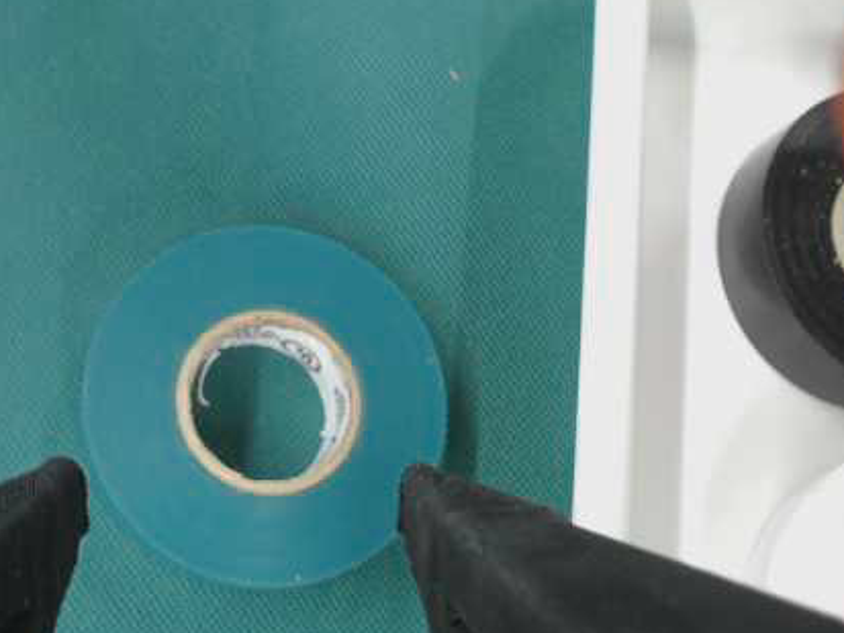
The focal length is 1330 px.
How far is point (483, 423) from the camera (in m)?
0.285
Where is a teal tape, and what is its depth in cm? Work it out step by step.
Pixel: (260, 276)
Opposite edges: (172, 558), (350, 251)
Size in the image = √((350 − 172)² + (558 − 251)²) = 355 px
Real size ≈ 7.1 cm
Distance from the camera = focal length × real size ÷ size in the image = 1330 × 7.1 ÷ 355 = 26.6 cm
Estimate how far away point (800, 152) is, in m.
0.289
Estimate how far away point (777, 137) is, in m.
0.294
